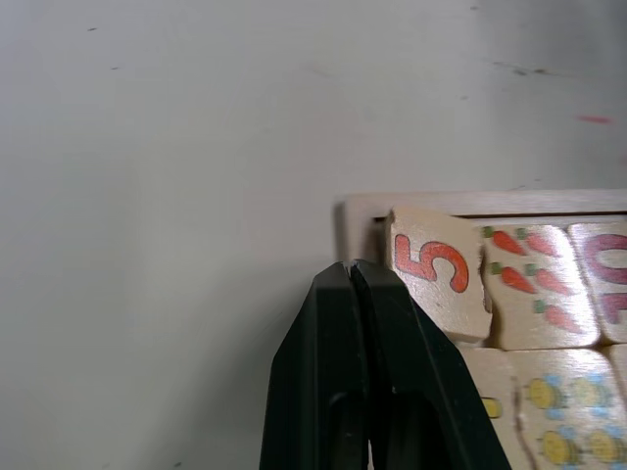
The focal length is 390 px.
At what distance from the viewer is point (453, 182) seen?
0.406 ft

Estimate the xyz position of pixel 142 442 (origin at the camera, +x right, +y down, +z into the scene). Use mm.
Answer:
(-41, 49, 89)

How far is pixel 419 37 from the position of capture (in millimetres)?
152

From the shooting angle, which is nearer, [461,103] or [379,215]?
[379,215]

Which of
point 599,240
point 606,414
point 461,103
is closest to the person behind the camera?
point 606,414

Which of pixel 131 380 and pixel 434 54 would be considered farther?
pixel 434 54

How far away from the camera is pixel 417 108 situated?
0.448ft

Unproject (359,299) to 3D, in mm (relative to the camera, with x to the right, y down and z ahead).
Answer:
(9, 14, 83)

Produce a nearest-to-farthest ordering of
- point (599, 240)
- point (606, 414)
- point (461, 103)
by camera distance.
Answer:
point (606, 414) < point (599, 240) < point (461, 103)

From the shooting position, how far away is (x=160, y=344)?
9.9 cm

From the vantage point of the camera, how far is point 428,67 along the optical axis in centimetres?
14.5

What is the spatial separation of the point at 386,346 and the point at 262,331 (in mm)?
45

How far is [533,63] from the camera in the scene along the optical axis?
0.490 feet

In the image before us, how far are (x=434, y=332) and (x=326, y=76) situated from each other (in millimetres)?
105

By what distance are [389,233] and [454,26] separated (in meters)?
0.101

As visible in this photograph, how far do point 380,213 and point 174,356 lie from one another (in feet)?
0.229

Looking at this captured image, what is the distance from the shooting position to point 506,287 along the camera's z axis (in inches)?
4.16

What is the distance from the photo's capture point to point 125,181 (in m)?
0.118

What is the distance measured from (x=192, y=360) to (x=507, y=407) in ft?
0.260

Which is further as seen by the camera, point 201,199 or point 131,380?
point 201,199

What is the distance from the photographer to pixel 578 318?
0.102 metres

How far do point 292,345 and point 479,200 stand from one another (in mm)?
80

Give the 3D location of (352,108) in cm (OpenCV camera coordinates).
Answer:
(1.3, -4.5, 13.5)
